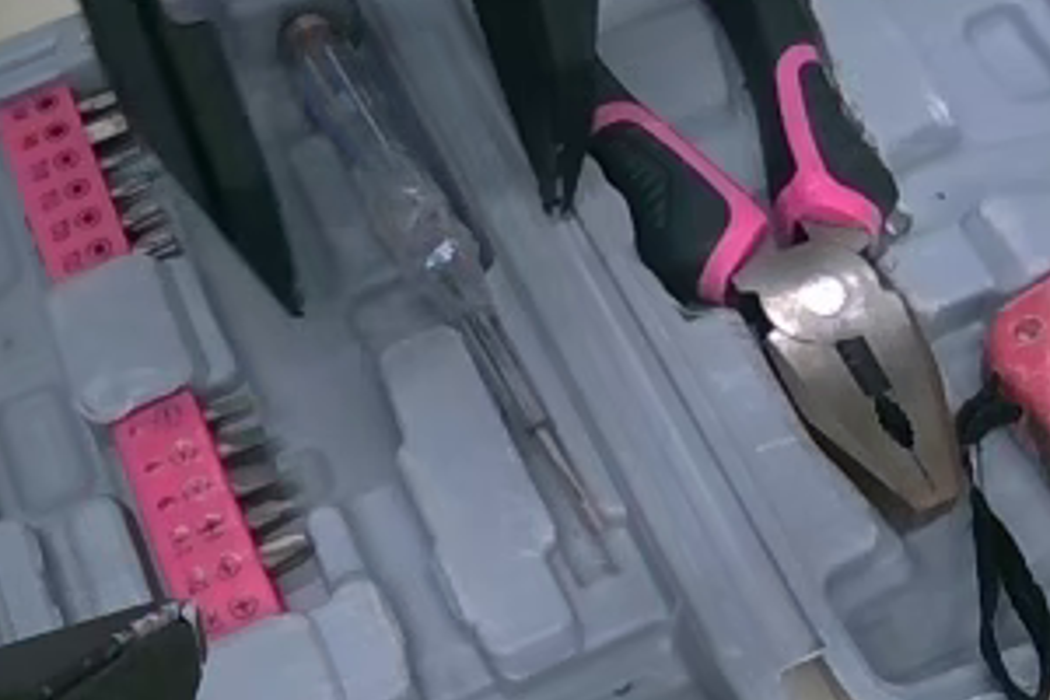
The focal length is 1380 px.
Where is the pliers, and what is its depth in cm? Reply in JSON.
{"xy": [789, 260], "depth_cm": 24.8}
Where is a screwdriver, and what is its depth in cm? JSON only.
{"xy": [425, 236], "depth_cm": 26.4}
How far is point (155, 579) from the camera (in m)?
0.242
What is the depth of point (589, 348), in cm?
24.7
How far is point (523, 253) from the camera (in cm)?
25.5
